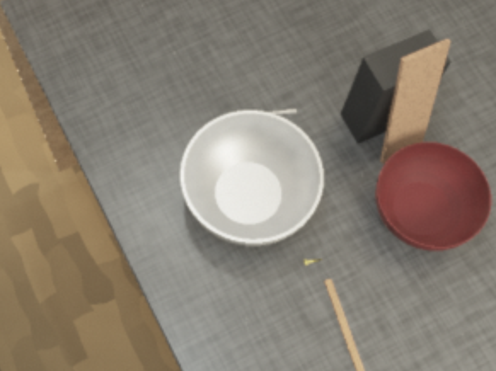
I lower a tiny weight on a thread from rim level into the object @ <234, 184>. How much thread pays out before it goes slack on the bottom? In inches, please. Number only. 2.5
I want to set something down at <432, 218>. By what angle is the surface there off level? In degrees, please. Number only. 0
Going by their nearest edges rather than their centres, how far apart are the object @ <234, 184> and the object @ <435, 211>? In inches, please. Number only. 2.7
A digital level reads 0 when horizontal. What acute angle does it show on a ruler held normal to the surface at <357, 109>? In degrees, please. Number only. 0
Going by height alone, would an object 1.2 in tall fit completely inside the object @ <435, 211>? Yes
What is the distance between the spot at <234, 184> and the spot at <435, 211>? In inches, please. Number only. 10.5
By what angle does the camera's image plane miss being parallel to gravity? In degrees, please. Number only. 68
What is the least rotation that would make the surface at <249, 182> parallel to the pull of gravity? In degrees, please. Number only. 90
